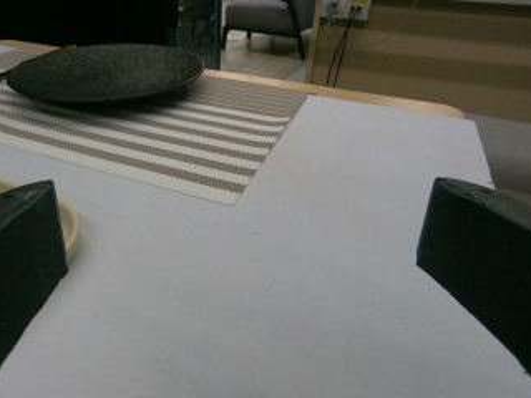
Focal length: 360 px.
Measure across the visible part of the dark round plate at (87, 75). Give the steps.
Real size ~ 20.1 cm
Edge pixels: (9, 84), (202, 62)
Size in pixels = sqrt((202 - 9)**2 + (84 - 62)**2) = 194 px
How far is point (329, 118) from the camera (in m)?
0.347
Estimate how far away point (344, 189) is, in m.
0.245
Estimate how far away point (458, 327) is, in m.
0.156
